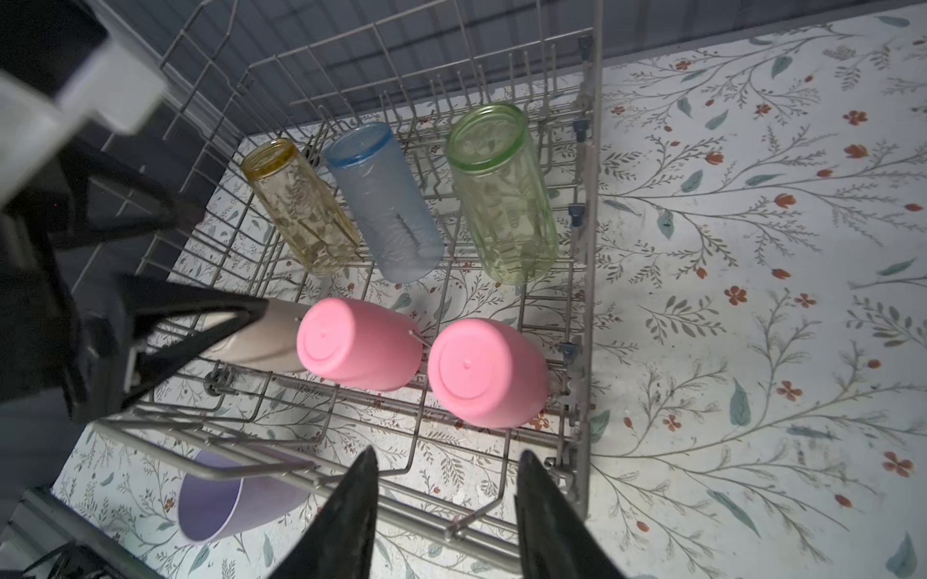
Operator: With 12 o'clock as straight ahead, which is closer to the direction of the lilac opaque plastic tumbler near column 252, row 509 for a viewer in front of the camera looking back at it: 9 o'clock or 3 o'clock?
Robot: 3 o'clock
Operator: Sweeping a ruler's edge top-to-bottom across the picture, which object does it meet first, the lilac opaque plastic tumbler or the pink cup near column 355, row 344?
Robot: the pink cup
Operator: If this picture were rotated 90 degrees counterclockwise, which of the lilac opaque plastic tumbler or the pink cup would be further left?
Robot: the pink cup
Operator: Would tapping the lilac opaque plastic tumbler from the right move it closer to the middle of the image?
Robot: no
